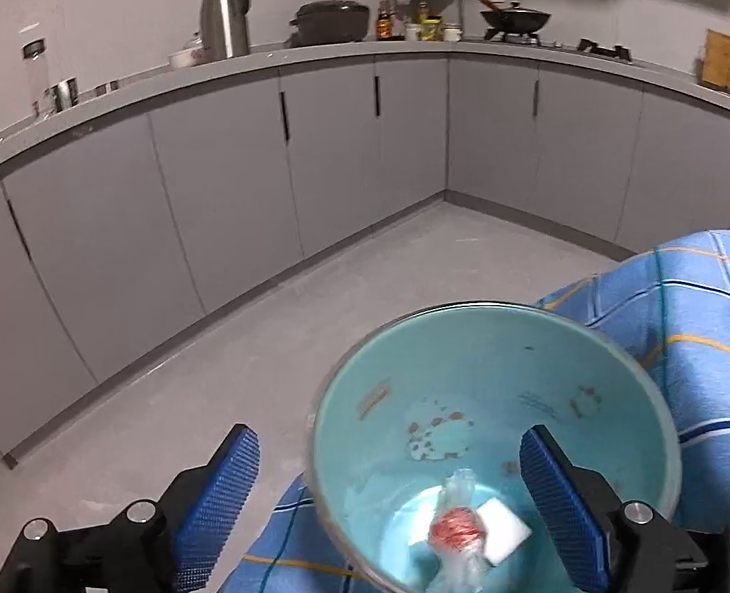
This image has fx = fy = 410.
<question>how far behind point (60,237), depth-wise, is point (632,35)? Give it in mm. Leave out the unit.</question>
<answer>526</answer>
<question>Which of these is closer to the viewer: point (357,564) or point (335,464)?</question>
<answer>point (357,564)</answer>
<question>Please tell me whether point (125,180) or point (438,177) is farther from the camera.</question>
<answer>point (438,177)</answer>
